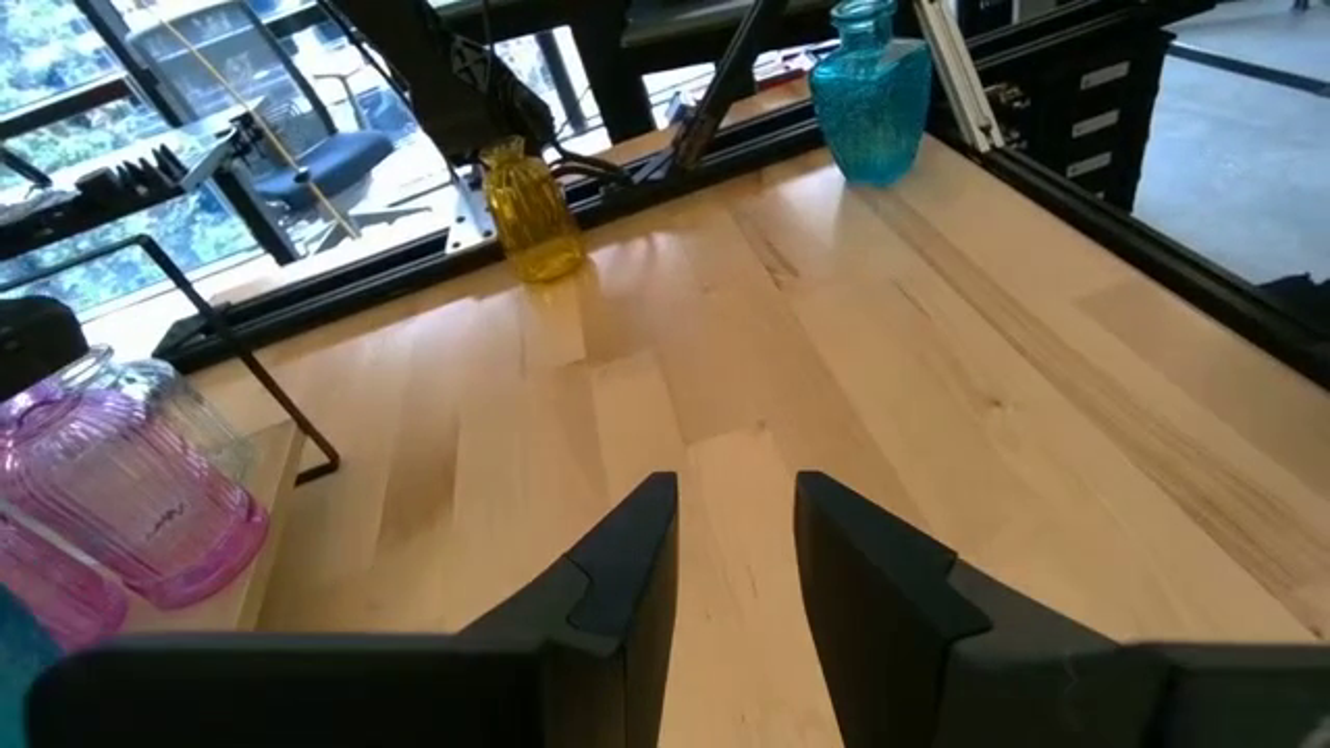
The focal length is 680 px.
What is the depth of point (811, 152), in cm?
60.1
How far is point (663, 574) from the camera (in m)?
0.08
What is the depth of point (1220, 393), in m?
0.31
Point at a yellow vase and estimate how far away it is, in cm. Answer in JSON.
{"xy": [524, 194], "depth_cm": 51.4}
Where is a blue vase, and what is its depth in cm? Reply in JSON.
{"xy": [869, 82], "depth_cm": 47.3}
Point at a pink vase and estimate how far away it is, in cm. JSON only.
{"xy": [109, 476], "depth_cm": 28.6}
